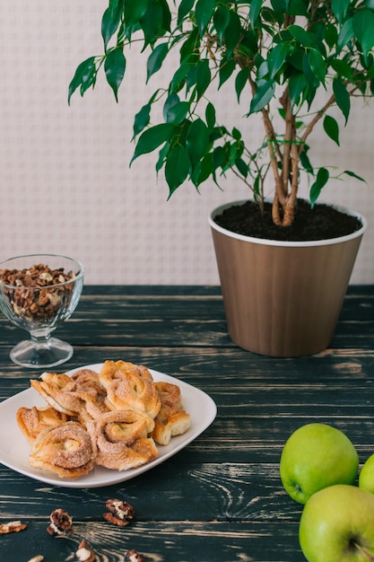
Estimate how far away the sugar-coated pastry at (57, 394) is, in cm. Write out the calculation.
Edge pixels: (41, 375), (78, 416)
True span ≈ 7.8 cm
Apparent span = √((78 − 41)² + (416 − 375)²) = 55 px
Focal length ≈ 690 px
Depth = focal length × true span / apparent span = 690 × 7.8 / 55 = 97.9 cm
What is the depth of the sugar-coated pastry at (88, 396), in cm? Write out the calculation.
Edge pixels: (79, 369), (100, 416)
True span ≈ 7.4 cm
Apparent span = √((100 − 79)² + (416 − 369)²) = 51 px
Depth = focal length × true span / apparent span = 690 × 7.4 / 51 = 100.1 cm
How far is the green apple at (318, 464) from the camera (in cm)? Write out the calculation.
Edge pixels: (304, 425), (304, 504)
True span ≈ 9.6 cm
Apparent span = 504 − 425 = 79 px
Depth = focal length × true span / apparent span = 690 × 9.6 / 79 = 83.8 cm
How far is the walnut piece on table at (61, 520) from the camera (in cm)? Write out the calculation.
Edge pixels: (59, 508), (59, 535)
True span ≈ 3.2 cm
Apparent span = 535 − 508 = 27 px
Depth = focal length × true span / apparent span = 690 × 3.2 / 27 = 81.8 cm
